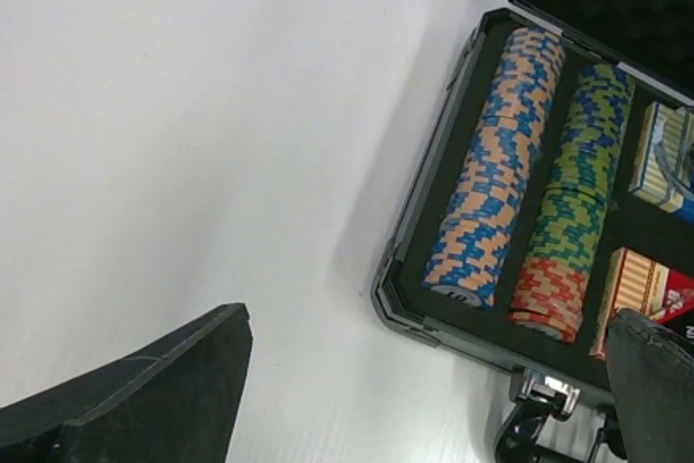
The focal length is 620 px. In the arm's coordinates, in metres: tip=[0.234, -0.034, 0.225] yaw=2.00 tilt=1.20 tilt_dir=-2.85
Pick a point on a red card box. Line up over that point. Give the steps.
Red card box: pixel (666, 300)
Going straight down, the gripper lands at: (306, 388)
Offset right in the picture ≈ 0.195 m
Offset up in the picture ≈ 0.049 m
Picture right, in the arm's axes = (cos(yaw), sin(yaw)) = (cos(2.00), sin(2.00)) = (-0.416, 0.909)
Picture up, in the arm's axes = (-sin(yaw), cos(yaw)) = (-0.909, -0.416)
Move = offset right × picture right + offset up × picture up = 0.195 × (-0.416, 0.909) + 0.049 × (-0.909, -0.416) = (-0.126, 0.157) m
Goal = tip + move = (0.234, -0.034) + (-0.126, 0.157) = (0.108, 0.123) m
Length of the move = √((-0.126)² + 0.157²) = 0.201 m
Lined up to begin with (within 0.02 m)? 0.201 ≥ 0.02, so no
